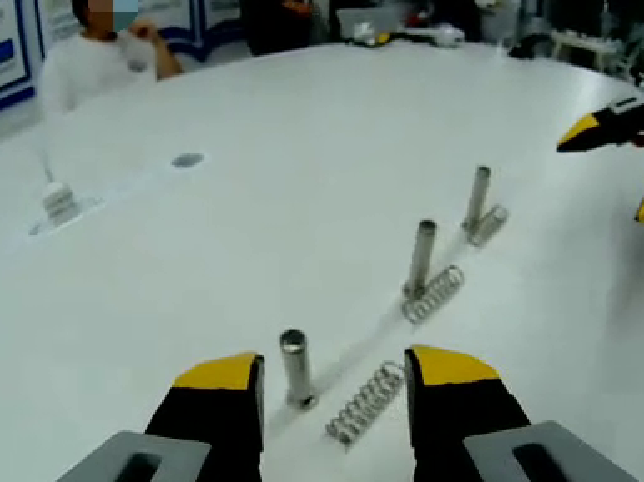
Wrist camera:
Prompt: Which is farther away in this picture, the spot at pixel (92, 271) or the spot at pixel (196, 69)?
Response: the spot at pixel (196, 69)

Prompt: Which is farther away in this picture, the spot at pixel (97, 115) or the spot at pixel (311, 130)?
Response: the spot at pixel (97, 115)

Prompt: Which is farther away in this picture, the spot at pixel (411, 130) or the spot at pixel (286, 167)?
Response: the spot at pixel (411, 130)

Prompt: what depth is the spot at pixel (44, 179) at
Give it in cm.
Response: 39.2 centimeters

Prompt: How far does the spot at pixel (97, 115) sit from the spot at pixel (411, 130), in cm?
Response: 64.2 centimeters

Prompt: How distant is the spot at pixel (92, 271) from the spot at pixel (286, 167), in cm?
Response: 23.4 centimeters

